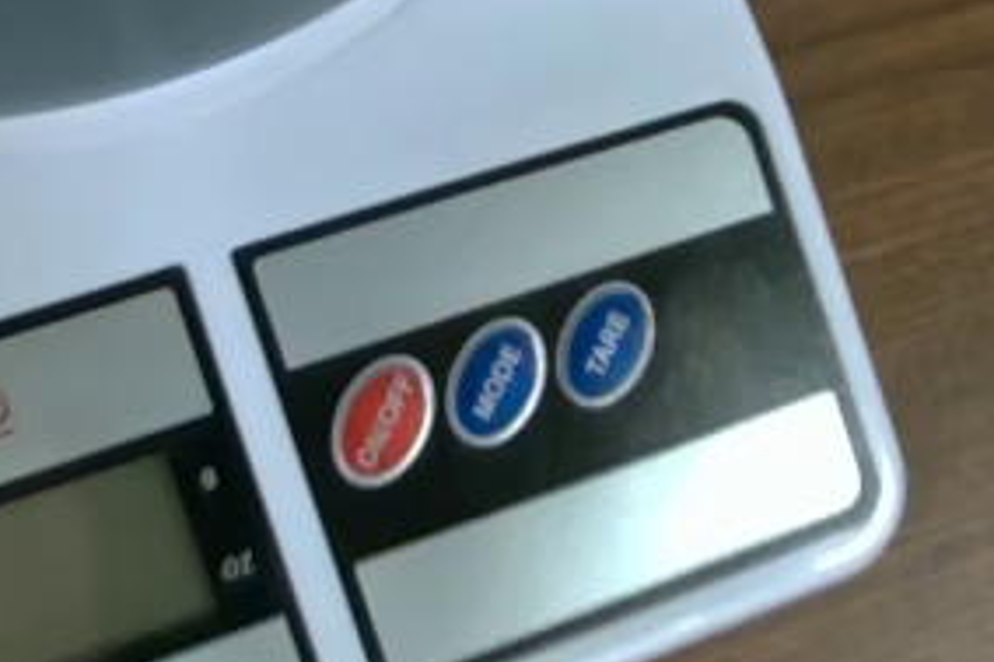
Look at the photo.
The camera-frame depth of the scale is five inches.
